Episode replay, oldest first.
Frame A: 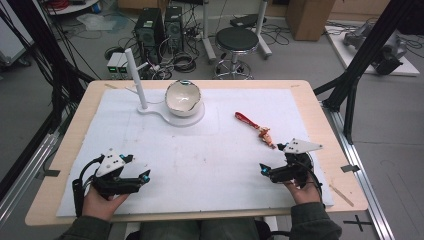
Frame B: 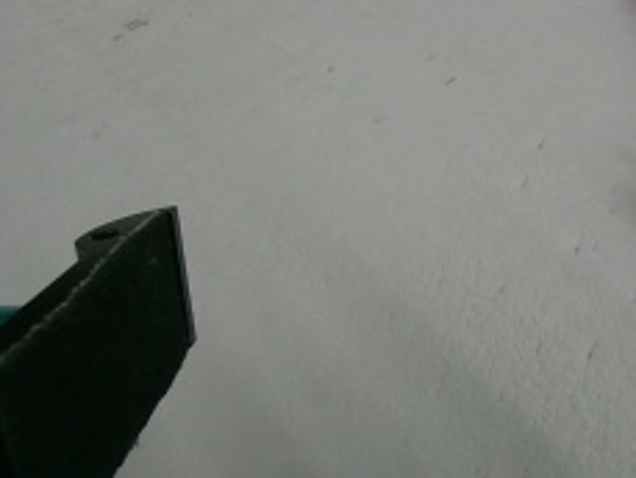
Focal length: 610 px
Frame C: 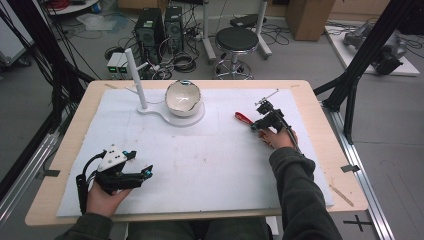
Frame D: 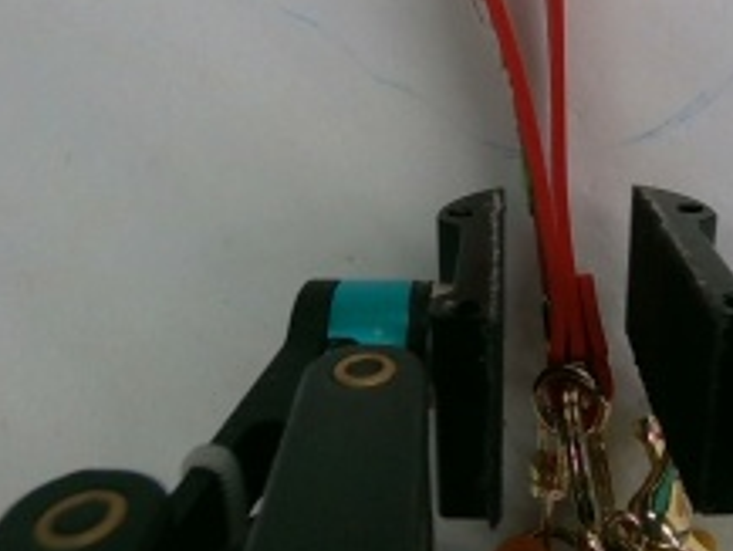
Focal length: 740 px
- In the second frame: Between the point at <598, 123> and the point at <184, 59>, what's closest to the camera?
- the point at <598, 123>
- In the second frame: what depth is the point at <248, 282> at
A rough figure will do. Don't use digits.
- one hundred seventy millimetres
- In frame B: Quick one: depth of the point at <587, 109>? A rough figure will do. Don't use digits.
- two hundred one millimetres
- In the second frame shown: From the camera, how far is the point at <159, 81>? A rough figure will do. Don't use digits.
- two hundred twenty-one millimetres
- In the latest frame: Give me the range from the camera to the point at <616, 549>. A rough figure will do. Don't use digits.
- seventy-eight millimetres
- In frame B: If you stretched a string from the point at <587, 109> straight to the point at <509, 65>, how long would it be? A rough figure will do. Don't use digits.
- thirty-five millimetres
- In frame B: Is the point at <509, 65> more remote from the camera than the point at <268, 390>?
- yep
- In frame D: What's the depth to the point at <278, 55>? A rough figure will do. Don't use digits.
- one hundred twenty-five millimetres
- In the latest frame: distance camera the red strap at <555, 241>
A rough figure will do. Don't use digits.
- ninety-one millimetres
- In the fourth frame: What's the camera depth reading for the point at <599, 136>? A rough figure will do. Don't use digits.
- one hundred thirteen millimetres
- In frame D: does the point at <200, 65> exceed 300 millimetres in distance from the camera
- nope
